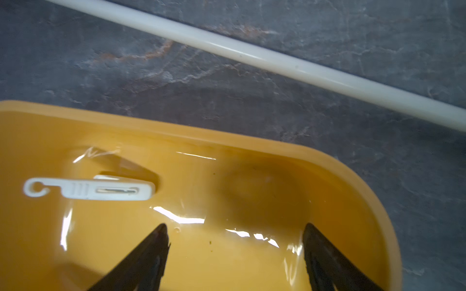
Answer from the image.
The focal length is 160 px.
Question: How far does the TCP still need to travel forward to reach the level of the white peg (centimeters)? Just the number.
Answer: 3.9

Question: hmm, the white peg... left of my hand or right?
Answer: left

